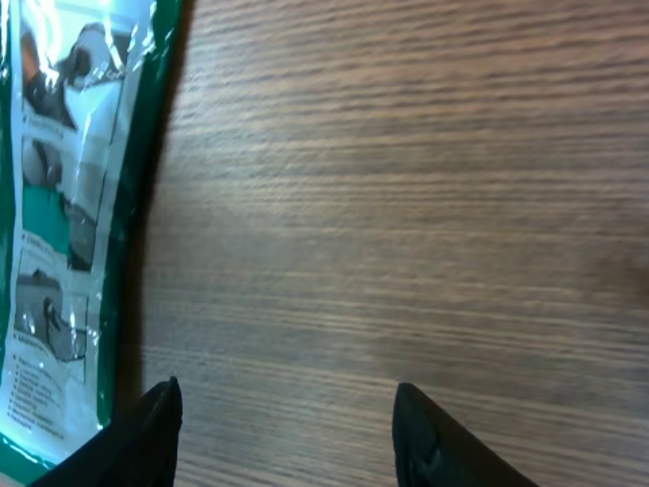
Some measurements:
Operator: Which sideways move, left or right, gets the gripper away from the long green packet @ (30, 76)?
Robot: Right
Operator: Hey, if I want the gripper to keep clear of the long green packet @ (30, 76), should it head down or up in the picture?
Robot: Down
